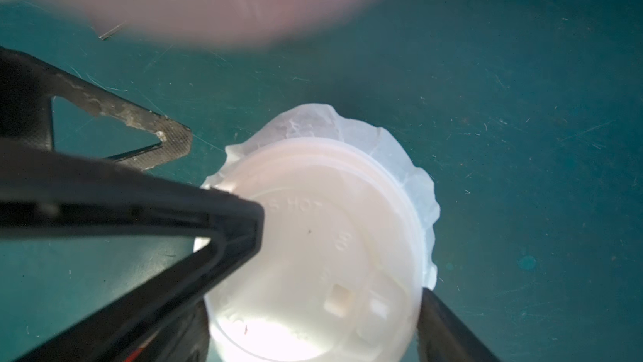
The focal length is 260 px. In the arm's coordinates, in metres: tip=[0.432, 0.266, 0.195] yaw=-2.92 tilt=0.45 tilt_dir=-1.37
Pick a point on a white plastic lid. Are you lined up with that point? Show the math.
White plastic lid: pixel (312, 314)
Going straight down, the gripper lands at: (307, 314)
Gap right in the image ~ 0.002 m
Gap up in the image ~ 0.004 m
Image right, in the arm's axes = (cos(yaw), sin(yaw)) = (cos(-2.92), sin(-2.92)) = (-0.976, -0.220)
Image up, in the arm's axes = (-sin(yaw), cos(yaw)) = (0.220, -0.976)
Move = gap right * image right + gap up * image up = 0.002 * (-0.976, -0.220) + 0.004 * (0.220, -0.976) = (-0.001, -0.004) m
Goal = tip + move = (0.432, 0.266) + (-0.001, -0.004) = (0.431, 0.262) m
Length of the move = sqrt((-0.001)**2 + (-0.004)**2) = 0.004 m
Lined up (within 0.02 m)? 0.004 < 0.02, so yes
